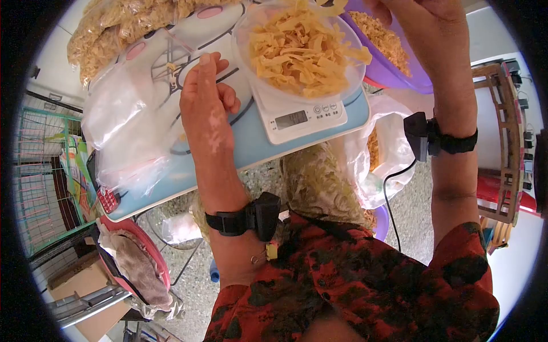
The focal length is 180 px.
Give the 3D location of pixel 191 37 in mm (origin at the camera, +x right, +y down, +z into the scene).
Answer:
(-177, -264, 237)

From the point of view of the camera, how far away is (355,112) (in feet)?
0.940

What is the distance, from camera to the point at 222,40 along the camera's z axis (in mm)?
234

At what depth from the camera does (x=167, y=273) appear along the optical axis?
347 millimetres

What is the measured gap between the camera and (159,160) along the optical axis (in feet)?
0.742

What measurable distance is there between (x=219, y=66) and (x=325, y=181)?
285 millimetres

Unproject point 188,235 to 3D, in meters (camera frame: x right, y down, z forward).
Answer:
(-0.414, 0.289, 0.671)

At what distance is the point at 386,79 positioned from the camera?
309 mm

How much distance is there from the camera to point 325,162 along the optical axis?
1.150 ft

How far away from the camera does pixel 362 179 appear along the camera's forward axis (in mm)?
432

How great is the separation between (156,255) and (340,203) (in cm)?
46.6

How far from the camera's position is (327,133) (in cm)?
27.6

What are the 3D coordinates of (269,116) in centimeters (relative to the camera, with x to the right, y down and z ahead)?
(-1.6, -7.8, 24.2)

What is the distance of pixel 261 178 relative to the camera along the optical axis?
0.795m
